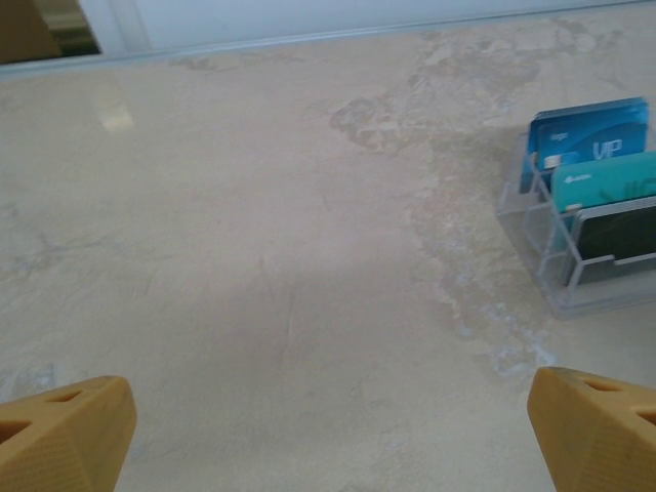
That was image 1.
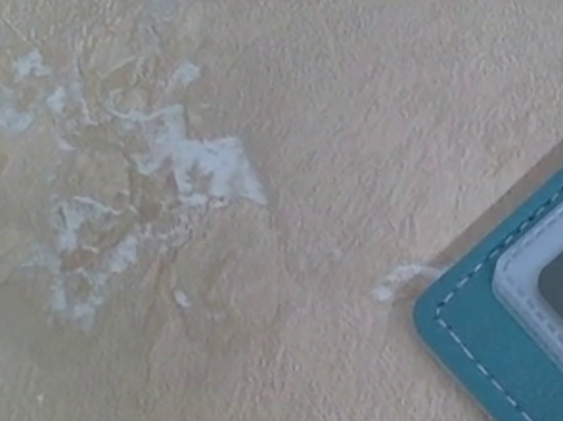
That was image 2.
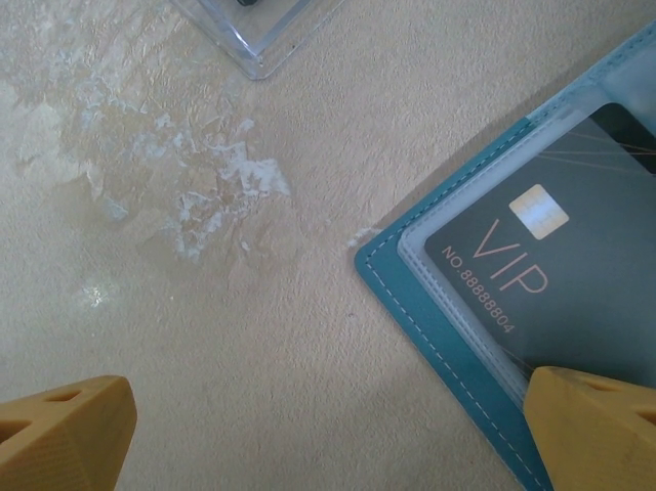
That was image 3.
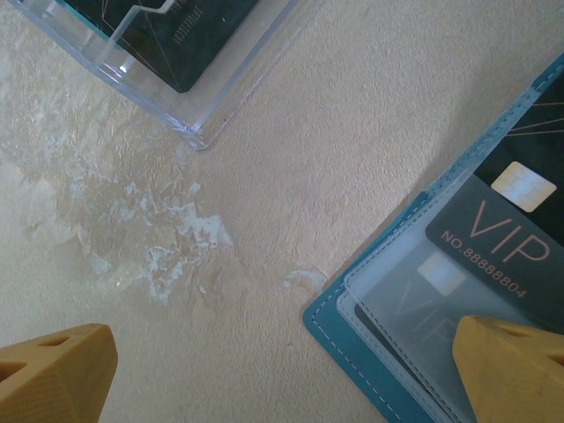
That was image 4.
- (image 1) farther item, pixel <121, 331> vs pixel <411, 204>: Pixel <411, 204>
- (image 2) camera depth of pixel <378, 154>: 4.8 inches
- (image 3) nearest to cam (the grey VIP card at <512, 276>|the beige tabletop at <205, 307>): The grey VIP card
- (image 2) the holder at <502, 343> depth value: 4.1 inches
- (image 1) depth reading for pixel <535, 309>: 10.9 inches
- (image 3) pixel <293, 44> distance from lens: 5.1 inches
